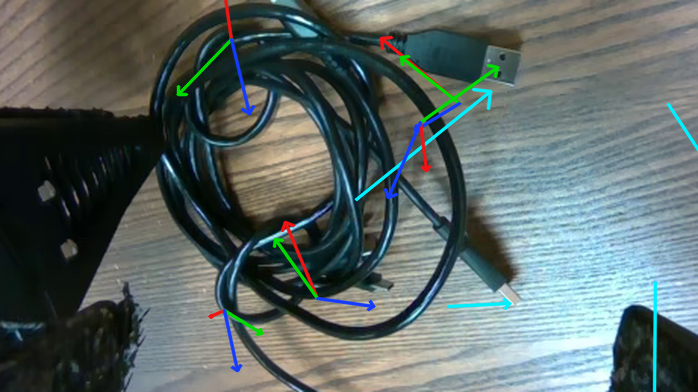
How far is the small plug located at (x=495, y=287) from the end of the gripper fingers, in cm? Roughly 11.6cm.
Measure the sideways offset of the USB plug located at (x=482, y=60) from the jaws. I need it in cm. Right: 3.5cm.
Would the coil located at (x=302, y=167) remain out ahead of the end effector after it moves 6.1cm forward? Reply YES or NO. YES.
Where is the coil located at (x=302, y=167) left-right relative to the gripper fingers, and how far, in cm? Left: 3.5cm.
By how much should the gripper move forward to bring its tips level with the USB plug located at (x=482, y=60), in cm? Roughly 9.6cm.
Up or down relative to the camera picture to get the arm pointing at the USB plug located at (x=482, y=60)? Up.
